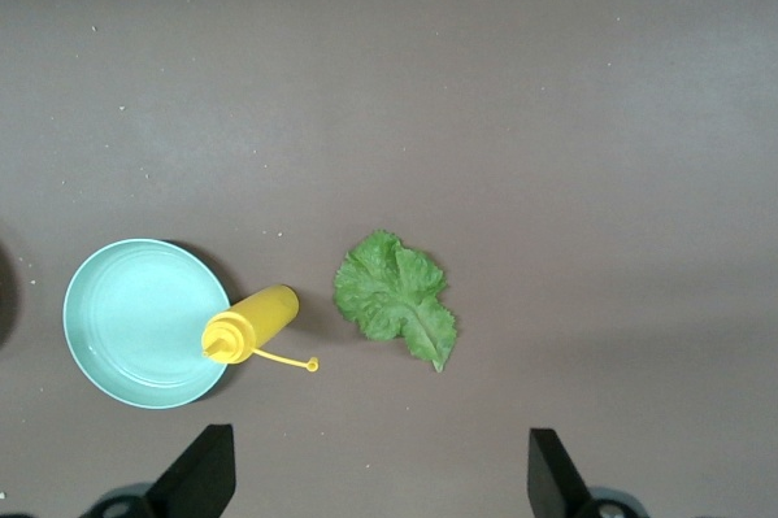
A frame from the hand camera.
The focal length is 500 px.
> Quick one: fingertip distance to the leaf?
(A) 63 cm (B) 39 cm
B
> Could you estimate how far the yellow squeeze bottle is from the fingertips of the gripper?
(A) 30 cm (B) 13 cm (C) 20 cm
A
